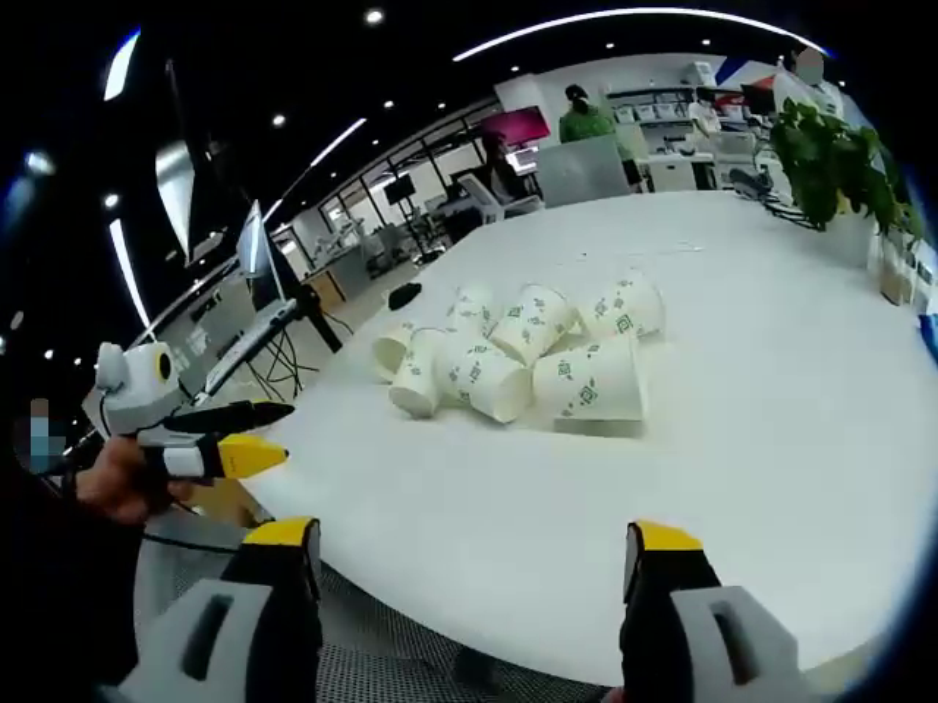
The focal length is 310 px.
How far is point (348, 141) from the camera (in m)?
3.523
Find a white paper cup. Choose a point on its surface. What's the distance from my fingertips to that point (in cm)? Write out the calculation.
Where the fingertips would meet: at (496, 497), depth ≈ 12.8 cm
White paper cup: at (415, 391), depth ≈ 30.9 cm
Ahead = object depth - fingertip depth = 30.9 - 12.8 = 18.1 cm
Right of the fingertips ≈ -6.8 cm
Down from the fingertips ≈ -3.5 cm
Total distance = sqrt(ahead^2 + right^2 + down^2) = sqrt(18.1^2 + (-6.8)^2 + (-3.5)^2) = 19.6 cm
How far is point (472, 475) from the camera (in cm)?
25.4
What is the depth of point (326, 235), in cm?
505.9
